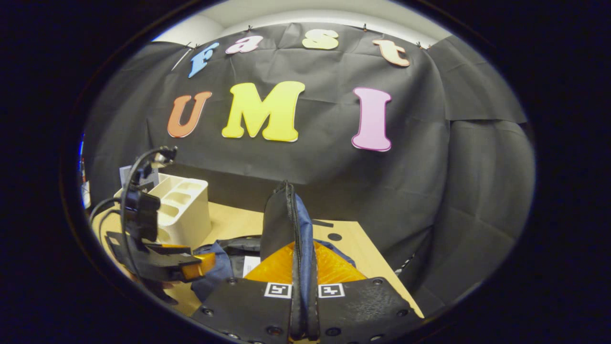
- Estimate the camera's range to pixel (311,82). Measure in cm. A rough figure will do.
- It's about 54 centimetres away.
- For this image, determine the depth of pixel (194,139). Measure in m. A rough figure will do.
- Roughly 0.63 metres from the viewpoint.
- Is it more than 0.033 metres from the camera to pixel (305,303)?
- Yes.
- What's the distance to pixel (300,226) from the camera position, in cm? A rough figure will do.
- 15 centimetres.
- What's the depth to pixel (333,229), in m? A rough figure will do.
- Roughly 0.62 metres.
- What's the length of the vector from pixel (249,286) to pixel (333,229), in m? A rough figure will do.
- I get 0.60 metres.
